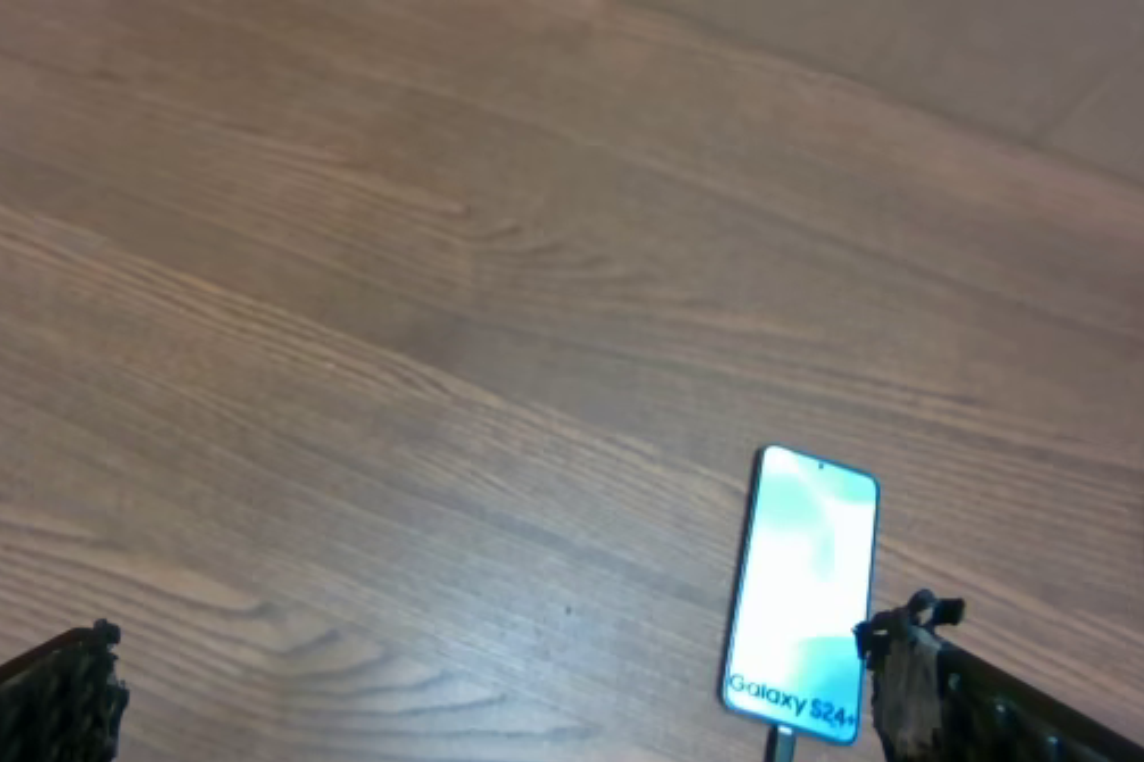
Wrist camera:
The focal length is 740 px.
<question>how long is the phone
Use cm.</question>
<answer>15.4 centimetres or so.</answer>
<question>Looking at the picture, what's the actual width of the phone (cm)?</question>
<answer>Roughly 7.5 centimetres.</answer>
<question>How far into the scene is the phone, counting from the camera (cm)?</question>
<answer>I'd estimate 40.2 centimetres.</answer>
